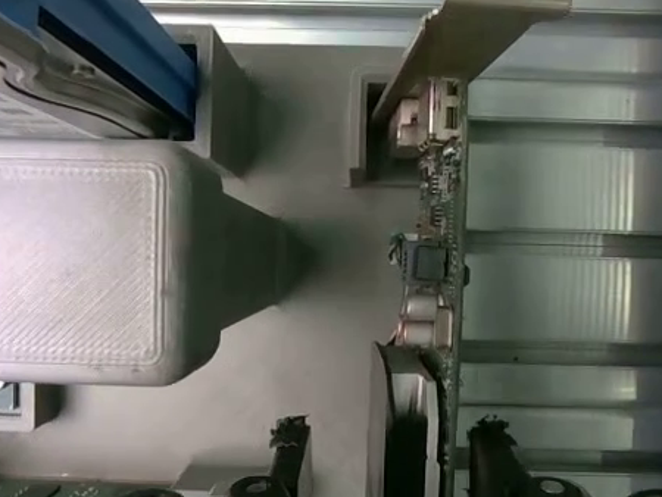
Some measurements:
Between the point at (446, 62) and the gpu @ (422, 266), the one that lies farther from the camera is the gpu @ (422, 266).
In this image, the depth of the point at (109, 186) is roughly 2.6in.
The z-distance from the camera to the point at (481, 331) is 8.2in.
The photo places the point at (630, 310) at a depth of 8.0in.
